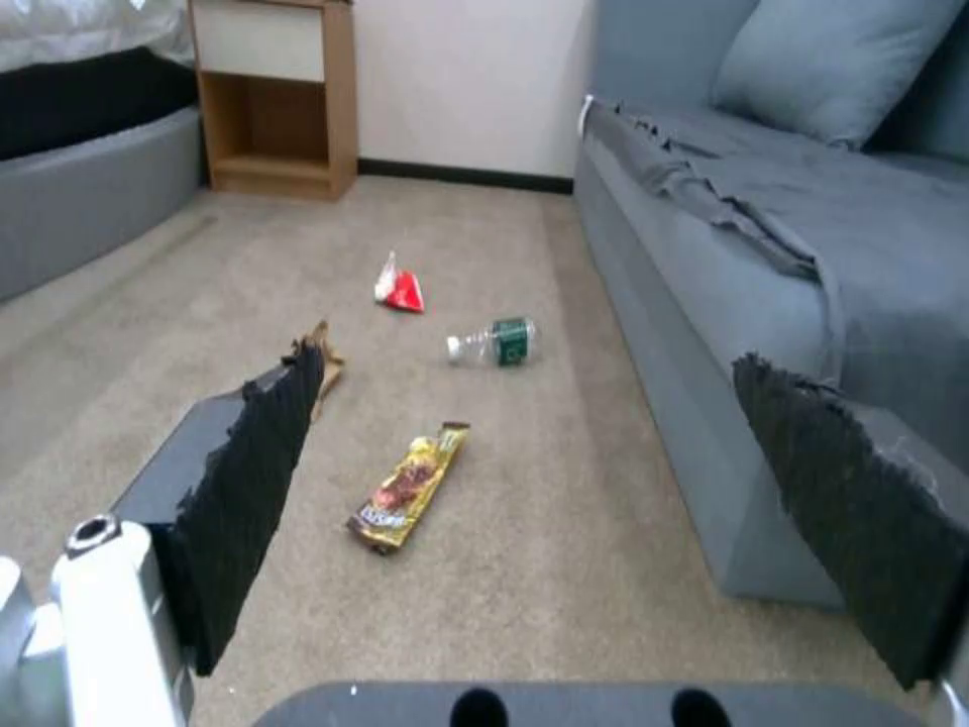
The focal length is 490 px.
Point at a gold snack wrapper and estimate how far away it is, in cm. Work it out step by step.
Location: (389, 516)
Opposite edges: (367, 542), (465, 423)
Size in pixels = sqrt((465 - 367)**2 + (542 - 423)**2) = 154 px
True size ~ 20.4 cm
Depth = focal length * true size / size in pixels = 490 * 20.4 / 154 = 64.9 cm
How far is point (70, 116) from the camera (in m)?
1.056
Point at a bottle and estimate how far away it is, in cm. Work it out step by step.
Location: (506, 344)
Opposite edges: (448, 349), (536, 338)
Size in pixels = sqrt((536 - 448)**2 + (349 - 338)**2) = 89 px
True size ~ 16.7 cm
Depth = focal length * true size / size in pixels = 490 * 16.7 / 89 = 91.9 cm
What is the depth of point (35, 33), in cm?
95.7
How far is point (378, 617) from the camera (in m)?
0.530
